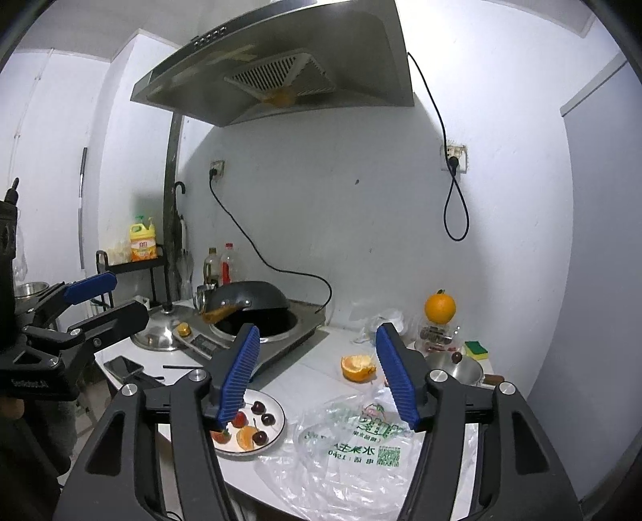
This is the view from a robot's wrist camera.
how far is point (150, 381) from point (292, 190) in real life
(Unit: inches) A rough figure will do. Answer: ~31 in
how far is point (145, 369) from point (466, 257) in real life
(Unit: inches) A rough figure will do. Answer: ~41 in
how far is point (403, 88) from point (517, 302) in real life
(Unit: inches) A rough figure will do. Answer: ~31 in
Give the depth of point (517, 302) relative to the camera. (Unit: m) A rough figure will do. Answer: ~0.64 m
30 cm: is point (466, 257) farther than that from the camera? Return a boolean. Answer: True
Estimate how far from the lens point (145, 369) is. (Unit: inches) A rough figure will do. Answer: ~20 in
